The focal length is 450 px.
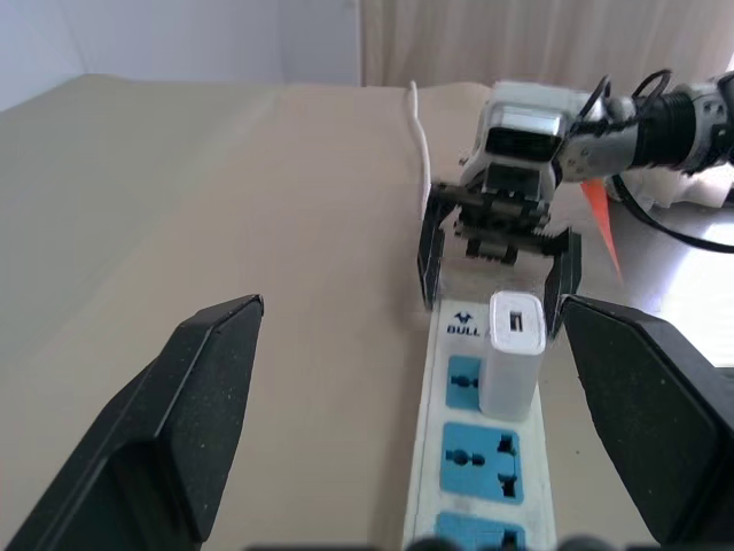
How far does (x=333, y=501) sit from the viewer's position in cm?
20.9

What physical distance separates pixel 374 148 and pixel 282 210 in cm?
16.3

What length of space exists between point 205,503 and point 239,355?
0.03 meters

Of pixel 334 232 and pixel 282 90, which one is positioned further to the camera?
pixel 282 90

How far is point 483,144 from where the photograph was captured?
0.27m

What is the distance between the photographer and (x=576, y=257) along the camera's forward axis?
0.27 meters

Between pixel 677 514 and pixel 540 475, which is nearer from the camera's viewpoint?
pixel 677 514

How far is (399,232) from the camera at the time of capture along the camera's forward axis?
0.39 m

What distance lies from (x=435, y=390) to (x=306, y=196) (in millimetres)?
264

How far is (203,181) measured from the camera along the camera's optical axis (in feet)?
1.52

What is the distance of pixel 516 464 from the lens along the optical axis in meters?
0.20

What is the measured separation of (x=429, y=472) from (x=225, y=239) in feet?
0.86

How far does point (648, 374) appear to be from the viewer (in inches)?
2.82

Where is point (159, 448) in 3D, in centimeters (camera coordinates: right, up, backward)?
(-2.7, -2.3, -5.9)

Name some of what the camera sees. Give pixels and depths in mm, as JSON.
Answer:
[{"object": "white charger", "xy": [513, 367], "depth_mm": 193}]

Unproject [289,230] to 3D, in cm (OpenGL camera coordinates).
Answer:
(-6.7, 3.9, -38.9)

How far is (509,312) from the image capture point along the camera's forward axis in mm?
205
